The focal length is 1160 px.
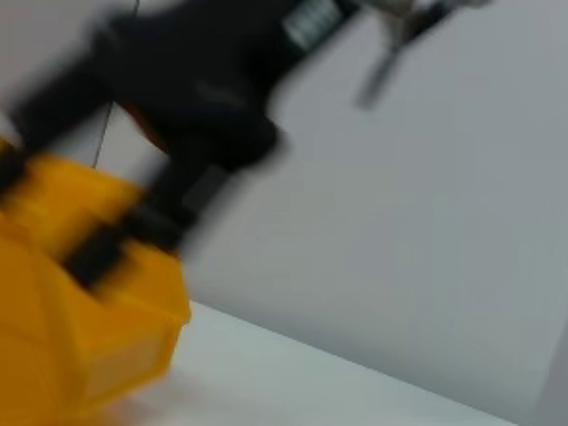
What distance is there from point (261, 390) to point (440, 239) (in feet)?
0.757

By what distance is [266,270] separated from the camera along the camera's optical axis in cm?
94.7

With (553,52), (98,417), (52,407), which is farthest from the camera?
(553,52)

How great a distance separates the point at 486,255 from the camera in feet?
2.963

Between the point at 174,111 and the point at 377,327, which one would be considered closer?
the point at 174,111

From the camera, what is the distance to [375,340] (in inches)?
36.65

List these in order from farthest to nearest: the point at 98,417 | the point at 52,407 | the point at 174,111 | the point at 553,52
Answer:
the point at 553,52 > the point at 98,417 > the point at 52,407 > the point at 174,111

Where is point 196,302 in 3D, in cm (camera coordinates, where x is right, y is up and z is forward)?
(-7.0, -7.2, 92.3)

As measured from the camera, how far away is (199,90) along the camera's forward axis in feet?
1.267

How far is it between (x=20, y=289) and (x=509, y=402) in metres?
0.502

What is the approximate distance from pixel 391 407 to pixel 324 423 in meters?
0.091

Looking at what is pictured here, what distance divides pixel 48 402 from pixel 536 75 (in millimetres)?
497

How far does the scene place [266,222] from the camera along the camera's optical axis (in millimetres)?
942

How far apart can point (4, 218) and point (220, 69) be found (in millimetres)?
172

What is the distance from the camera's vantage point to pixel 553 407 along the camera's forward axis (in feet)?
8.787

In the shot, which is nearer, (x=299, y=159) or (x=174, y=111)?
(x=174, y=111)

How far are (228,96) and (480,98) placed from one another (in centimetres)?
53.3

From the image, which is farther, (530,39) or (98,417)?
(530,39)

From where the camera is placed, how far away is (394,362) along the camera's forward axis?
930mm

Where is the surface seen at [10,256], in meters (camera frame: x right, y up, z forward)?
(-0.123, -0.020, 0.522)

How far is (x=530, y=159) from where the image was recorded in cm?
88.8

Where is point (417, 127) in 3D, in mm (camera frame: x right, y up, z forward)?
(103, 66, 905)

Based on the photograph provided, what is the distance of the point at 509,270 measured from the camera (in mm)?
901
